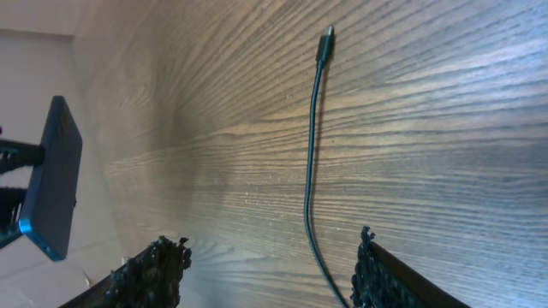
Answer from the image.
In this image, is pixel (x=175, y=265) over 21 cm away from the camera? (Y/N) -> N
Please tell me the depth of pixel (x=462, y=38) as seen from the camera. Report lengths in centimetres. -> 16.3 cm
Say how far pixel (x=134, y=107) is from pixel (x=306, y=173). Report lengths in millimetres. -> 451 mm
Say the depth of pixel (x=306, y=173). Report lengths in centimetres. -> 25.7 cm
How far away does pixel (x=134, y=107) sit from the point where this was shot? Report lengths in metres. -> 0.563 m
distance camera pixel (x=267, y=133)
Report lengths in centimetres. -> 29.8 cm
